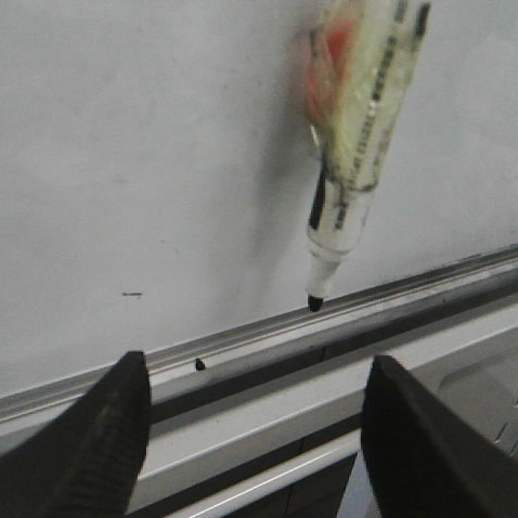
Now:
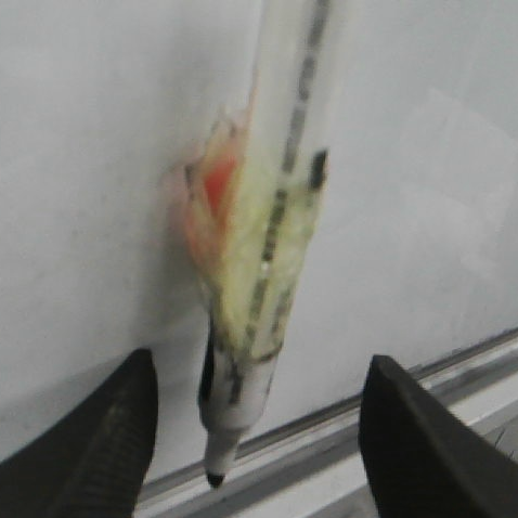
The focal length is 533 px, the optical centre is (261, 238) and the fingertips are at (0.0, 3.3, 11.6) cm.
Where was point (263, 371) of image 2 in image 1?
[363, 201]
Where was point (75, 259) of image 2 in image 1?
[224, 108]
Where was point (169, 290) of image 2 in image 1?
[287, 147]
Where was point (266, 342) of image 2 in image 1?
[368, 175]
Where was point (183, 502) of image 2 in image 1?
[279, 343]
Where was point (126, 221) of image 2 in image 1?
[260, 81]
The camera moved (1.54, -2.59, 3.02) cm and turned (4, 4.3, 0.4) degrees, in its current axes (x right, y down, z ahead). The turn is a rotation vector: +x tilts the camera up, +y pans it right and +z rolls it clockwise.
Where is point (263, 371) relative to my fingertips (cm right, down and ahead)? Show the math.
In image 1: (363, 201)
Lens distortion: small
Without the rotation = (363, 201) rotated by (-4, -4.3, -0.4) degrees = (322, 238)
Parallax in y = 238 − 371 = -133 px
Pixels from centre = 238 − 238 = 0 px
Depth = (focal length × move down − pixels from centre × move ahead) ÷ parallax = (533 × (-2.59) − 0 × 3.02) ÷ (-133) = (-1380.47 − 0) ÷ (-133) = -1380.47 ÷ (-133) = 10.4 cm
Right of the camera = (x − centre x) × depth ÷ focal length = (263 − 261) × 10.4 ÷ 533 = 0.0 cm
Down from the camera = (y − centre y) × depth ÷ focal length = (371 − 238) × 10.4 ÷ 533 = 2.6 cm
Offset = (right, down, depth) − fingertips = (0.0, 2.6, 10.4) − (0.0, 3.3, 11.6) = (0.0, -0.7, -1.2) cm
Between the fingers? maybe
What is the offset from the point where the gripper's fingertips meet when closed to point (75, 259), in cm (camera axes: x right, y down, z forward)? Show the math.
In image 1: (224, 108)
Lens distortion: small
Without the rotation = (224, 108) rotated by (-4, -4.3, -0.4) degrees = (184, 146)
Parallax in y = 146 − 259 = -113 px
Pixels from centre = 146 − 238 = -92 px
Depth = (focal length × move down − pixels from centre × move ahead) ÷ parallax = (533 × (-2.59) − (-92) × 3.02) ÷ (-113) = (-1380.47 − (-277.84)) ÷ (-113) = -1102.63 ÷ (-113) = 9.8 cm
Right of the camera = (x − centre x) × depth ÷ focal length = (75 − 261) × 9.8 ÷ 533 = -3.4 cm
Down from the camera = (y − centre y) × depth ÷ focal length = (259 − 238) × 9.8 ÷ 533 = 0.4 cm
Offset = (right, down, depth) − fingertips = (-3.4, 0.4, 9.8) − (0.0, 3.3, 11.6) = (-3.4, -2.9, -1.8) cm
Between the fingers? no
